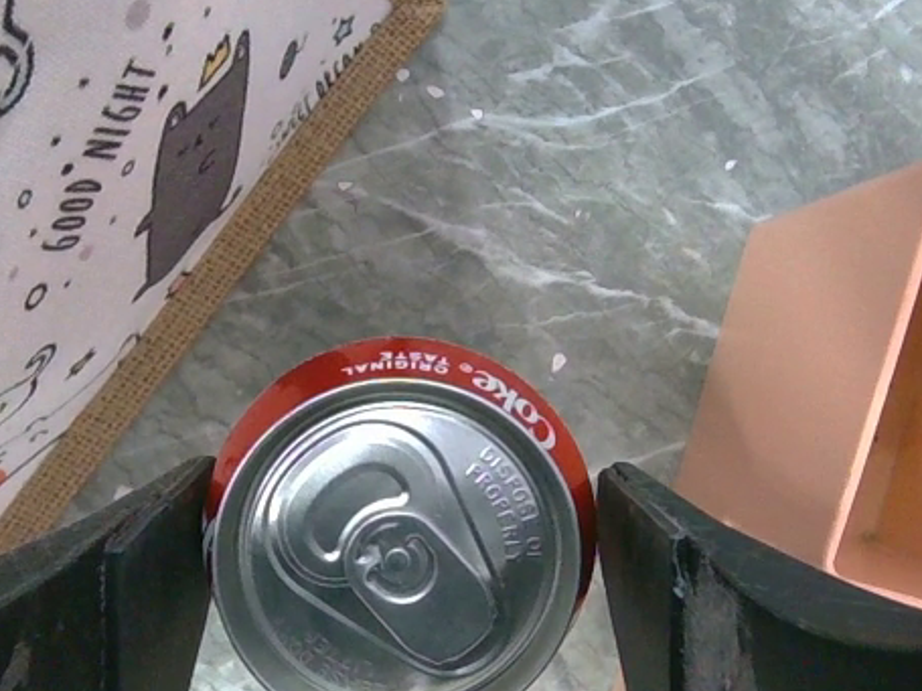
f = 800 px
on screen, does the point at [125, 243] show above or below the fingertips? Above
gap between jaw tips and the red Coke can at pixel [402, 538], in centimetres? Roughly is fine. About 4 cm
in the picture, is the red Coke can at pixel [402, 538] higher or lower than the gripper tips Lower
